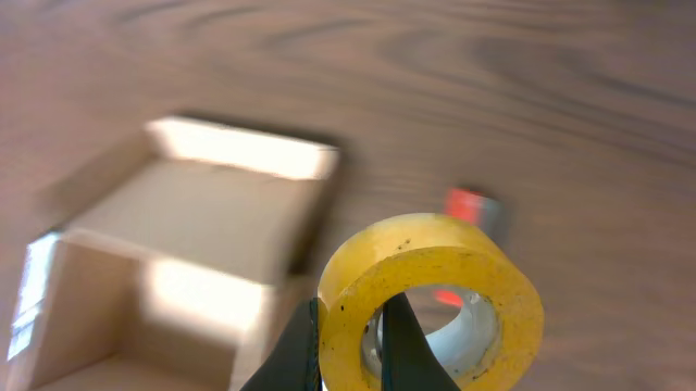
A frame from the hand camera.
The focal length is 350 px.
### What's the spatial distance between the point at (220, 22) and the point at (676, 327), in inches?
20.9

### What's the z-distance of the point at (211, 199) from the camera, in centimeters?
33.2

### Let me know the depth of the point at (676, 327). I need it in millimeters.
294

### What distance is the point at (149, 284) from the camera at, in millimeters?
381

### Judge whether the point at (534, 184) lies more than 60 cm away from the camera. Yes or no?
No

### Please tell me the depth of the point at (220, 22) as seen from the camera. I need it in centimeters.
39.9

